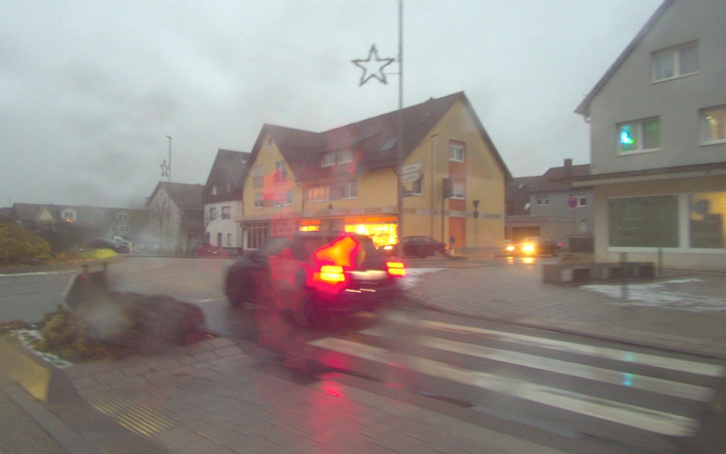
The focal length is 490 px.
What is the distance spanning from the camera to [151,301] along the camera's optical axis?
9813mm

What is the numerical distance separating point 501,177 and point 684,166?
21.9m

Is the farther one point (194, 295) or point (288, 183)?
point (288, 183)

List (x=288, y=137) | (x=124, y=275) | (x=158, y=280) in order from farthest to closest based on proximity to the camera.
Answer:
(x=288, y=137), (x=124, y=275), (x=158, y=280)

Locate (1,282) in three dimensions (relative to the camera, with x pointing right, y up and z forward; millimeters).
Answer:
(-9577, -1432, 12220)

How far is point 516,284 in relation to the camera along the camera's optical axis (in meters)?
12.5

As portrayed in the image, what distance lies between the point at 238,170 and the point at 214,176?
12.4 ft

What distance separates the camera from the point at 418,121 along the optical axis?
38476 millimetres

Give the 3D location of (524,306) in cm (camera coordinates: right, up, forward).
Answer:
(296, -141, 942)

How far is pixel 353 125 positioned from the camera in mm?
46877

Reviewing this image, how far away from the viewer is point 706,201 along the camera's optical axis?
2042 centimetres

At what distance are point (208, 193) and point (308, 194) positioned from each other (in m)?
23.5

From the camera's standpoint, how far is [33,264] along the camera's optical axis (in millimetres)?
14707

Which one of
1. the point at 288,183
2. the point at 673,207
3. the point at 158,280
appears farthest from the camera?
the point at 288,183

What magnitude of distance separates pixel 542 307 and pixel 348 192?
29582 mm

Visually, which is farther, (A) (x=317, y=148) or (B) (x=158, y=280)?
(A) (x=317, y=148)

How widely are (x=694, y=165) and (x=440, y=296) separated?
1438cm

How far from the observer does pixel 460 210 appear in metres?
37.9

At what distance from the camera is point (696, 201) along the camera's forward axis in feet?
67.7

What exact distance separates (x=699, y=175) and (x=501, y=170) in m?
22.2

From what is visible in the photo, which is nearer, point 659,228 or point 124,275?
point 124,275

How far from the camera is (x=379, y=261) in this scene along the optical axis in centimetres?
706

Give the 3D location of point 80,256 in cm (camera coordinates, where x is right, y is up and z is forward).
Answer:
(-1082, -110, 1796)
